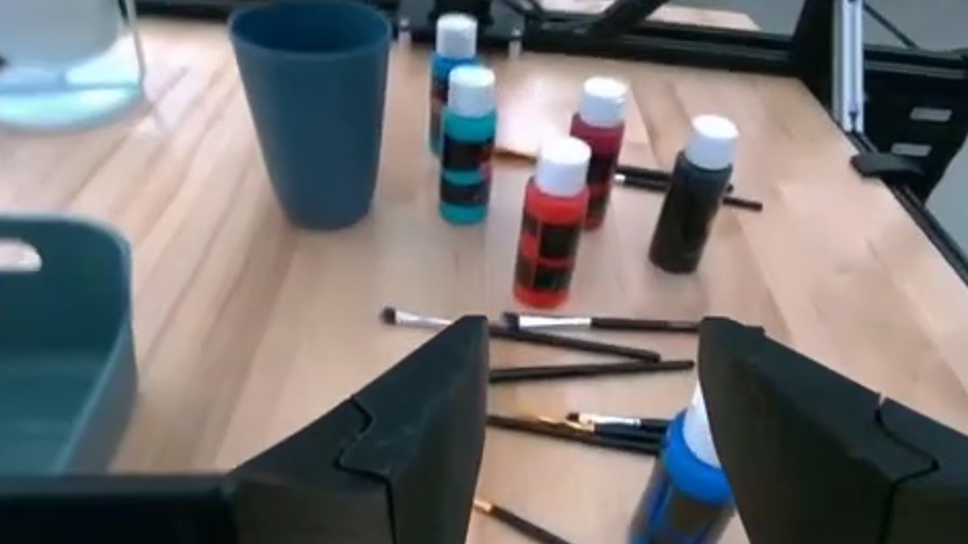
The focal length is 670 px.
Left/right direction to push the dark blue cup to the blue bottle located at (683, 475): right.
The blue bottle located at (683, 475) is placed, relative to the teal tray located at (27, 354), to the right in this shot.
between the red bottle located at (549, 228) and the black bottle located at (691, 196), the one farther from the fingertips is the black bottle.
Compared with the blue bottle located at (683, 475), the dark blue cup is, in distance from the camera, farther.
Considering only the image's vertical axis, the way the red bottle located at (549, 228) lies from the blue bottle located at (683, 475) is up.
